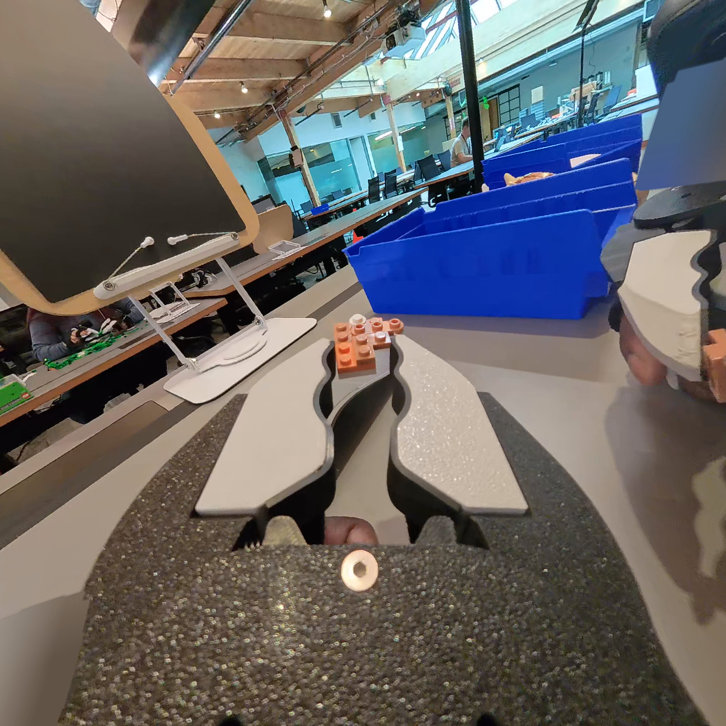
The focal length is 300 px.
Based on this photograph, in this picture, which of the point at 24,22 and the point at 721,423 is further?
the point at 24,22

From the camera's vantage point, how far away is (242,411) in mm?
88

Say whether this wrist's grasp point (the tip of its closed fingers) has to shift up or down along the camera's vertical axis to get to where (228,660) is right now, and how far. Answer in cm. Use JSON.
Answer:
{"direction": "down", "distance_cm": 4.9}

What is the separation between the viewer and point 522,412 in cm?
22.1

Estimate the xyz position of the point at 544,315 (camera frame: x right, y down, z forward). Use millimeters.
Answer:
(183, -48, 307)

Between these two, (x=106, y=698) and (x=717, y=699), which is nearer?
(x=106, y=698)

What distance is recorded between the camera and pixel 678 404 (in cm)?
18.8

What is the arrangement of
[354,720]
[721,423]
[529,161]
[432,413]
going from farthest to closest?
[529,161], [721,423], [432,413], [354,720]

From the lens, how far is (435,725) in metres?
0.036

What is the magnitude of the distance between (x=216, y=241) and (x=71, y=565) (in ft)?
1.369

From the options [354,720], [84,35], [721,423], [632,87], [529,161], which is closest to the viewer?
[354,720]

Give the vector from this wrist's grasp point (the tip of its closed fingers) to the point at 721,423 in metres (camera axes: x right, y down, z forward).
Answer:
(0.202, 0.044, 0.027)

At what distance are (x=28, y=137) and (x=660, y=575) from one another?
2.204 feet

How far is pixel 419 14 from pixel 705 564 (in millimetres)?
7084

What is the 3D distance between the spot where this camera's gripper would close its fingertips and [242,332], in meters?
0.512

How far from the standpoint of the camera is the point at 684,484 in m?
0.152

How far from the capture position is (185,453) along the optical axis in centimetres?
7.5

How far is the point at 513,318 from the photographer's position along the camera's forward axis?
13.01 inches

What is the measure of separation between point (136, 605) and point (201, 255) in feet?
1.654

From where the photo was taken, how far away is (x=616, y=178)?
14.13 inches

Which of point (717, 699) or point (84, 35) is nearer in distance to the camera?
point (717, 699)

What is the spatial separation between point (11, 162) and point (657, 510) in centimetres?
64.9

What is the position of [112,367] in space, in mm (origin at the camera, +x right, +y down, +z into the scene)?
(-1194, 23, 1452)

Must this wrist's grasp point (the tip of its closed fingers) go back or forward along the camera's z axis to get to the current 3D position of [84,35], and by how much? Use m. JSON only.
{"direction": "forward", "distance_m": 0.281}

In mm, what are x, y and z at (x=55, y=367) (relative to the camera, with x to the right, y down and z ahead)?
(-1476, 21, 1461)

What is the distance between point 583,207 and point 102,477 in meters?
0.644

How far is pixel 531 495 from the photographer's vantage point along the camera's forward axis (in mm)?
65
